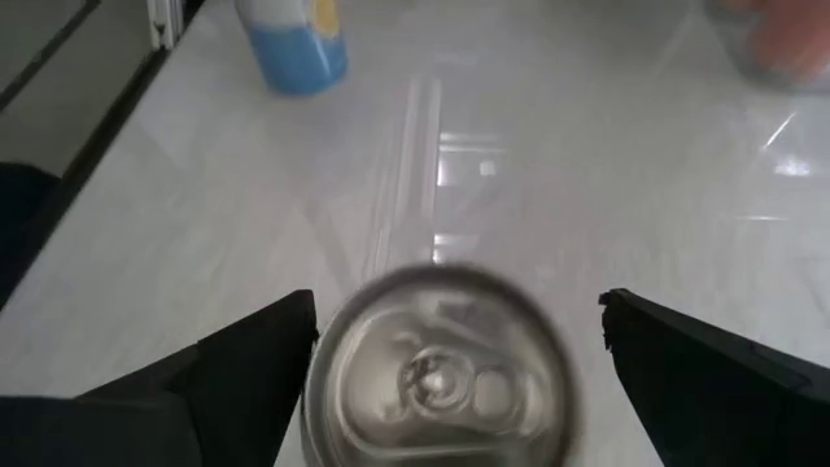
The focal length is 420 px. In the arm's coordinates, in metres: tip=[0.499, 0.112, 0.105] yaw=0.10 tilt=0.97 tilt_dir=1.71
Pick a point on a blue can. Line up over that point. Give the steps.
Blue can: pixel (292, 47)
Going straight down, the gripper lands at: (464, 306)
Gap right in the image: about -0.104 m
Gap up in the image: about 0.218 m
Image right, in the arm's axes = (cos(yaw), sin(yaw)) = (cos(0.10), sin(0.10)) = (0.995, 0.100)
Image up, in the arm's axes = (-sin(yaw), cos(yaw)) = (-0.100, 0.995)
Move = gap right * image right + gap up * image up = -0.104 * (0.995, 0.100) + 0.218 * (-0.100, 0.995) = (-0.125, 0.207) m
Target = tip + move = (0.499, 0.112) + (-0.125, 0.207) = (0.374, 0.319) m
Distance to move = sqrt((-0.125)^2 + 0.207^2) = 0.242 m
Lined up before moving (within 0.02 m)? 0.242 >= 0.02, so no
